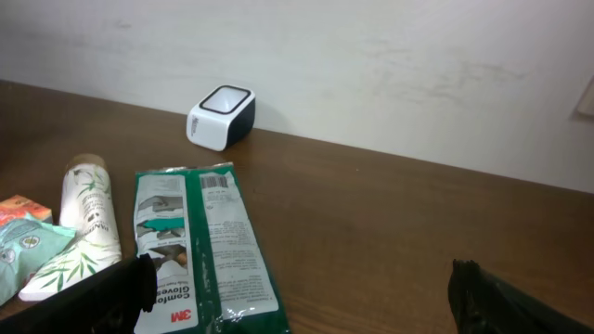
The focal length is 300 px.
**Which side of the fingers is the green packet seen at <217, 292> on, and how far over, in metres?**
0.070 m left

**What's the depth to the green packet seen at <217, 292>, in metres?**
roughly 0.270 m

